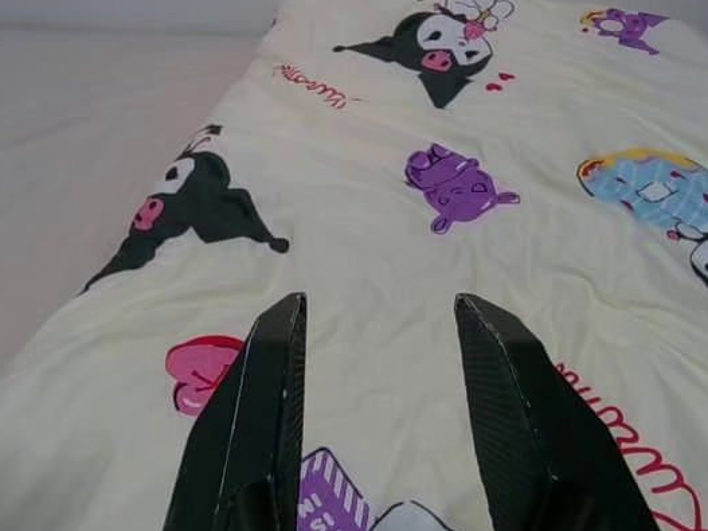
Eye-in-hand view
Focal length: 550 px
Seen from the camera, of the point at (155, 332) and the point at (691, 530) the further one is the point at (155, 332).
Between the point at (223, 235) and the point at (695, 358), the one closer to the camera is the point at (695, 358).
Of the point at (265, 472) and the point at (14, 129), the lower depth value goes to the point at (265, 472).
Measured in 3D, the distance from the point at (155, 332) to the point at (691, 530) is 15.4 in.
The scene depth at the point at (380, 348) is 17.1 in.
